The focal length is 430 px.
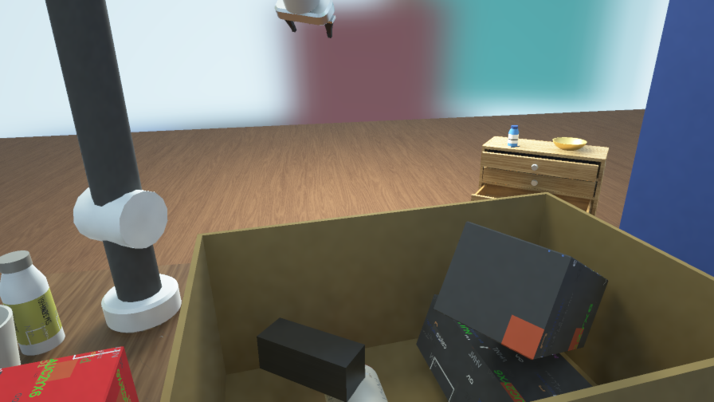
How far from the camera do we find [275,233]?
0.42m

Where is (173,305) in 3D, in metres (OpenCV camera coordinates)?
(-0.240, 0.137, 0.561)

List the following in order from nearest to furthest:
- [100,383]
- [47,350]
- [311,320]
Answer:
[100,383]
[311,320]
[47,350]

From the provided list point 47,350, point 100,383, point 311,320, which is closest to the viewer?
point 100,383

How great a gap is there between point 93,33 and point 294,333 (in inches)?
14.37

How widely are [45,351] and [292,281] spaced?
12.74 inches

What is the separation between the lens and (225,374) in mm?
456

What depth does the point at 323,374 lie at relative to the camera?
0.36m

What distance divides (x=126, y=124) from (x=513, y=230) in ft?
1.50

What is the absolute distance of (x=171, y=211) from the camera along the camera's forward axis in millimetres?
2512

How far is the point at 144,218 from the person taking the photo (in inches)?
20.10

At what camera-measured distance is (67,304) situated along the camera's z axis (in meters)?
0.60

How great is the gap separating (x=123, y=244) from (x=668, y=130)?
0.79 m

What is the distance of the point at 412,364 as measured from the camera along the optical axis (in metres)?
0.47

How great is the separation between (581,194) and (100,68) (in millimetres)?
1879

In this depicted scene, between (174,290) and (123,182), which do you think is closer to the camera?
(123,182)

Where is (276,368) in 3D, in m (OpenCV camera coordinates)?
(-0.073, 0.152, 0.389)

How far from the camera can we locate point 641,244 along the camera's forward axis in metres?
0.37

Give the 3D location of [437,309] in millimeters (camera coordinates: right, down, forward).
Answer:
(57, 77, 306)

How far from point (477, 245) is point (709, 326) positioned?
190mm

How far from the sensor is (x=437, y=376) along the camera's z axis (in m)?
0.41

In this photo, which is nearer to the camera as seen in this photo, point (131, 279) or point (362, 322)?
point (362, 322)
